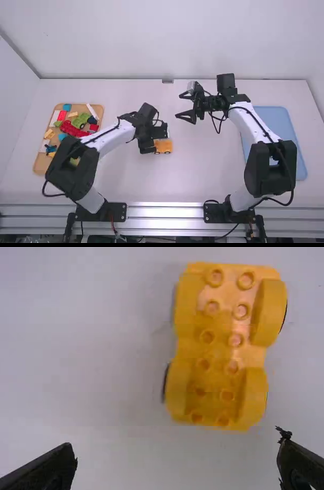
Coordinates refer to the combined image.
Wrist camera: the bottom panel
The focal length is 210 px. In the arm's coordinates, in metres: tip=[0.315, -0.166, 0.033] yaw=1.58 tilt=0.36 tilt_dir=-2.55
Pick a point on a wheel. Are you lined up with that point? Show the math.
Wheel: at (269, 310)
Going straight down, the gripper lands at: (186, 426)
Offset right in the image ~ 0.043 m
Offset up in the image ~ 0.066 m
Image right, in the arm's axes = (cos(yaw), sin(yaw)) = (cos(1.58), sin(1.58)) = (-0.009, 1.000)
Image up, in the arm's axes = (-sin(yaw), cos(yaw)) = (-1.000, -0.009)
Move = offset right * image right + offset up * image up = 0.043 * (-0.009, 1.000) + 0.066 * (-1.000, -0.009) = (-0.066, 0.042) m
New position = tip + move = (0.315, -0.166) + (-0.066, 0.042) = (0.249, -0.124) m
Length of the move = sqrt((-0.066)**2 + 0.042**2) = 0.078 m
Lined up (within 0.02 m)? 0.078 >= 0.02, so no
